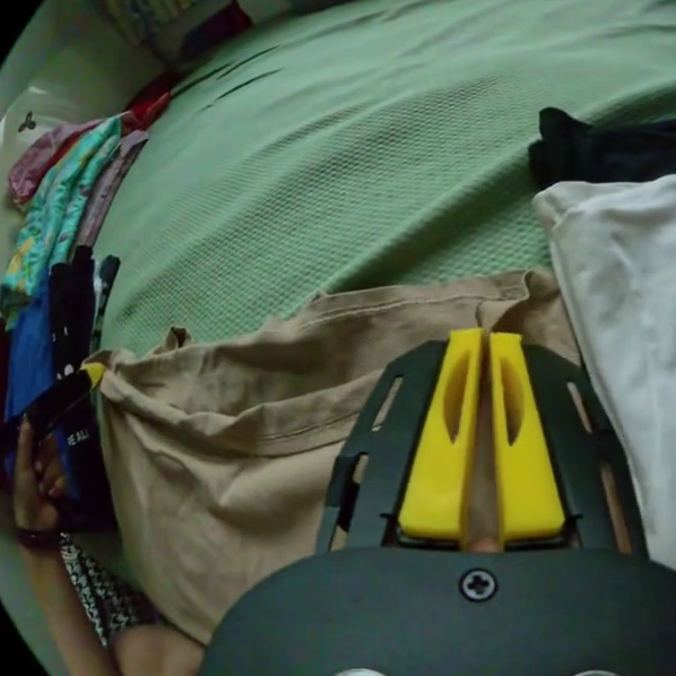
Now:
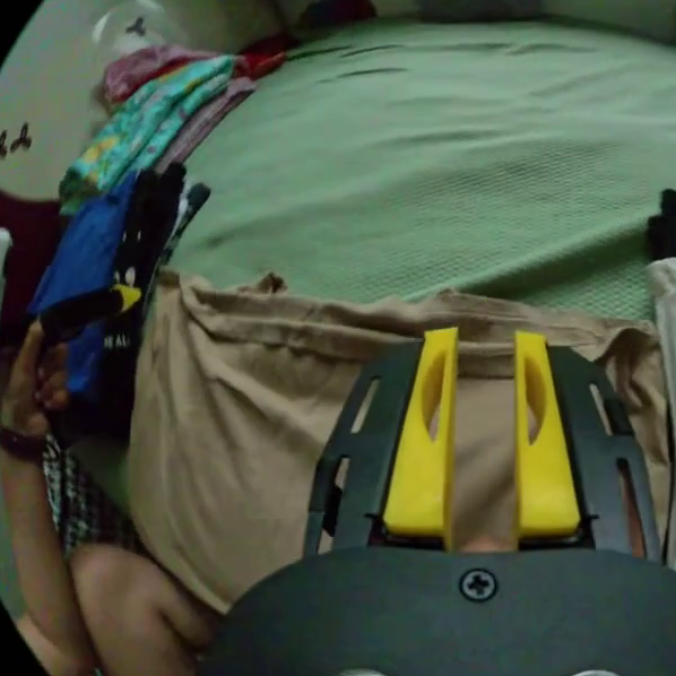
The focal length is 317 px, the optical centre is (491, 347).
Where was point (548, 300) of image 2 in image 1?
[429, 272]
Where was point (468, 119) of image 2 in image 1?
[335, 101]
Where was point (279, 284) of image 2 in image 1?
[183, 336]
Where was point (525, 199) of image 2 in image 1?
[397, 167]
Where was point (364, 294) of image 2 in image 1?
[253, 322]
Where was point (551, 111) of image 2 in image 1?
[421, 66]
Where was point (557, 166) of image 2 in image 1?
[428, 121]
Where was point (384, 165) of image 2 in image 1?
[257, 178]
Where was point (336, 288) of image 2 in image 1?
[229, 324]
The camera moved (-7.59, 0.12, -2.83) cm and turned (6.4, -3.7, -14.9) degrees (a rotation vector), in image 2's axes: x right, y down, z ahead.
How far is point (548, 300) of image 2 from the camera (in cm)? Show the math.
Match in image 1: (429, 272)
Lens distortion: small
Corrected for the turn = (429, 272) rotated by (-6.4, 3.7, 14.9) degrees = (467, 298)
Shift in x = 467 - 548 = -81 px
Pixels from centre = 467 - 491 = -24 px
Depth = (focal length * move right - pixels from centre * move ahead) / shift = (317 * (-7.59) - (-24) * (-2.83)) / (-81) = (-2406.03 - 67.92) / (-81) = -2473.95 / (-81) = 30.5 cm
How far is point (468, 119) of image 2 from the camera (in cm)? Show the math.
Match in image 1: (335, 101)
Lens distortion: too large to triangulate
Estimated depth ~ 44.1 cm
